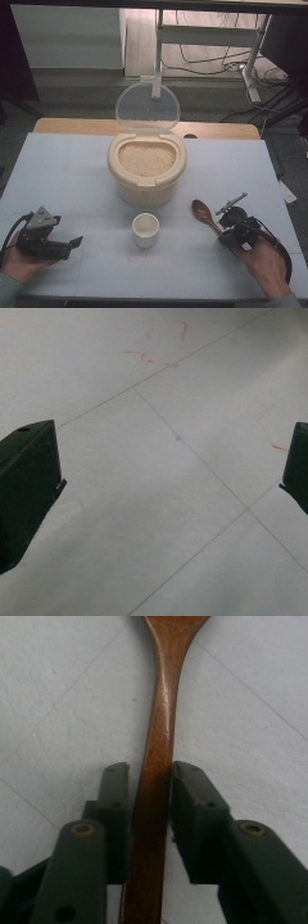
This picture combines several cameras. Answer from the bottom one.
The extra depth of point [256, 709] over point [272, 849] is 2.2 in.
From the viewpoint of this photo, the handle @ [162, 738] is 3.6 in away.
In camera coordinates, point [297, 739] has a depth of 4.8 in.
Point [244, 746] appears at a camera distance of 4.6 in.
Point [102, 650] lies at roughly 4.3 in from the camera.
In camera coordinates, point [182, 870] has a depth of 4.5 in.
